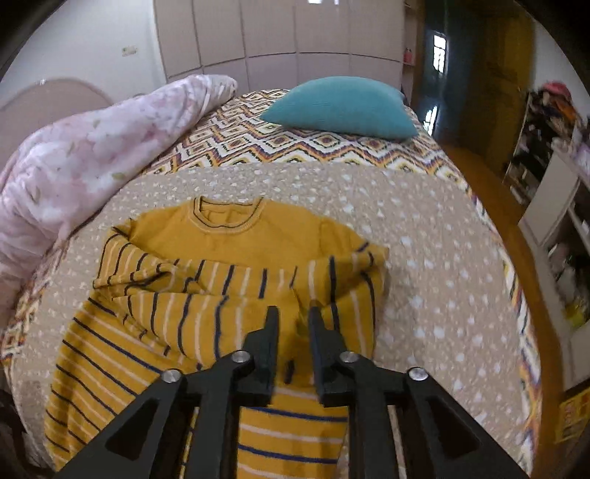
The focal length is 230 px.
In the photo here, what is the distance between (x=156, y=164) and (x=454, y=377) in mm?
773

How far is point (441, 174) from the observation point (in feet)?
1.317

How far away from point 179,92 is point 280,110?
0.443 m

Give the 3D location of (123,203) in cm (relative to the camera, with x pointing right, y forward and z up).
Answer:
(-39.0, 41.1, 11.5)

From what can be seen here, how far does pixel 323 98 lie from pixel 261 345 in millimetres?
602

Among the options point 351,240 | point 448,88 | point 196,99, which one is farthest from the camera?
point 448,88

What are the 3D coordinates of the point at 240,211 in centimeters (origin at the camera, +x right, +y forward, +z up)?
(-7.6, 32.8, 6.2)

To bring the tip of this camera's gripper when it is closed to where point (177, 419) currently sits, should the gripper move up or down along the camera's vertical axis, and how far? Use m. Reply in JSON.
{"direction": "down", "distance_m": 0.017}

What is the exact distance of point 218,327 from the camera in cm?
19.0

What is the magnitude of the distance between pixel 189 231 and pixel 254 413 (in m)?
0.258

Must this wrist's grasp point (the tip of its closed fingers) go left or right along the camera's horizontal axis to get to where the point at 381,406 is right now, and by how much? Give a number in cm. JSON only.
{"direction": "right", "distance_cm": 2.6}

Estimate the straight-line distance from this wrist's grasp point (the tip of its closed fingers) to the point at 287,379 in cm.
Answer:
8.1

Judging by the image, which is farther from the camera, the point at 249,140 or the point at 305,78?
the point at 305,78

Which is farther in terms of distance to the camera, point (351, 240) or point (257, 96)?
point (257, 96)

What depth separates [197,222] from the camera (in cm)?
32.2

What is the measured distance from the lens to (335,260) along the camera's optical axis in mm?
208

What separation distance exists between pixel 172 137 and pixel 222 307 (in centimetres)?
65.9

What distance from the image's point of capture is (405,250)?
273 millimetres

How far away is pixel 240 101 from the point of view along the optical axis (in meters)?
0.903

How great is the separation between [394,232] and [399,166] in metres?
0.225

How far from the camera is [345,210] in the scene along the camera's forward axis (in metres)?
0.328

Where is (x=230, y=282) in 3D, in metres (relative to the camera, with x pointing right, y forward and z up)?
(-0.065, 0.235, -0.031)

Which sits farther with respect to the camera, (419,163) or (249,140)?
(249,140)

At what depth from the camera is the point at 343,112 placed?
0.479m

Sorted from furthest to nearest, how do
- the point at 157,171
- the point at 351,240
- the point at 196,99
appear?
the point at 196,99
the point at 157,171
the point at 351,240

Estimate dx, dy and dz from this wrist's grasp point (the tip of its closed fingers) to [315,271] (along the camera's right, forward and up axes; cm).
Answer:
(2.0, 7.6, 2.0)

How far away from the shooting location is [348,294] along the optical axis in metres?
0.198
